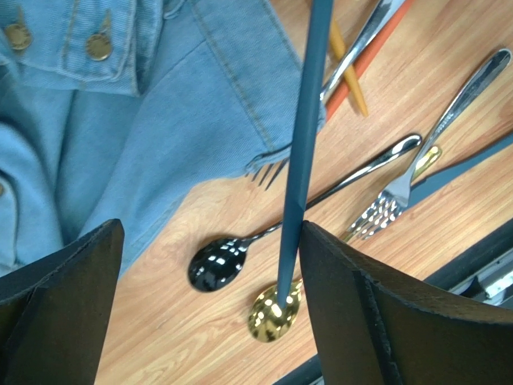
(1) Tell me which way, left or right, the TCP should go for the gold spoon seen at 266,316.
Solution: My answer: right.
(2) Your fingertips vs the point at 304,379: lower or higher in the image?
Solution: In the image, the fingertips appear higher than the point at 304,379.
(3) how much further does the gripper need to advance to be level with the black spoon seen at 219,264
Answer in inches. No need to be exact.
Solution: Still 2 inches.
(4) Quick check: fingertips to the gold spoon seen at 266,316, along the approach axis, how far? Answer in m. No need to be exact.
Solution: 0.03 meters forward.
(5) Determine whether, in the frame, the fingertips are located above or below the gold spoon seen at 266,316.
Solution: In the frame, the fingertips are above the gold spoon seen at 266,316.
